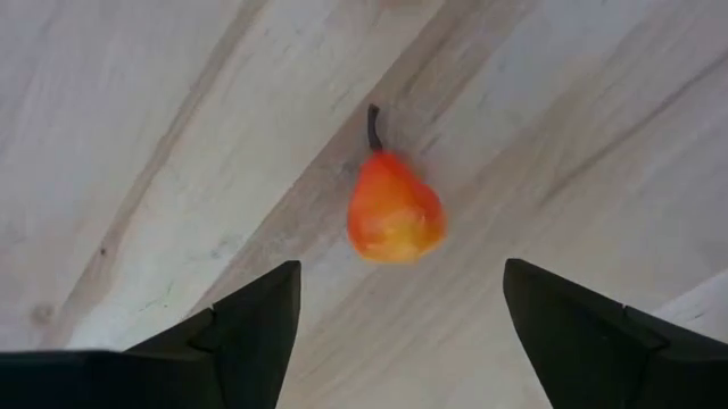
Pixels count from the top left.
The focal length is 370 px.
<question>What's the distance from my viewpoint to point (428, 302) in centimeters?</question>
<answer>Around 16.0 cm.</answer>
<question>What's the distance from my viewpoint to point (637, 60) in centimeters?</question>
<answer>Around 11.0 cm.</answer>
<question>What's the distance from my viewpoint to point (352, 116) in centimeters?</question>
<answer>Around 12.8 cm.</answer>
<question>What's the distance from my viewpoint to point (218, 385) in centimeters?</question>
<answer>Around 6.1 cm.</answer>
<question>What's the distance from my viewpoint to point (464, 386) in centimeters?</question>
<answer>Around 18.1 cm.</answer>
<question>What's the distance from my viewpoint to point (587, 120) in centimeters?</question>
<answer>Around 11.9 cm.</answer>
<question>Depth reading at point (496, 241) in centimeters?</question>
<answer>It's 14.3 cm away.</answer>
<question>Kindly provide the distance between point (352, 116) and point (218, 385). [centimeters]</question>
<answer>Approximately 9.3 cm.</answer>
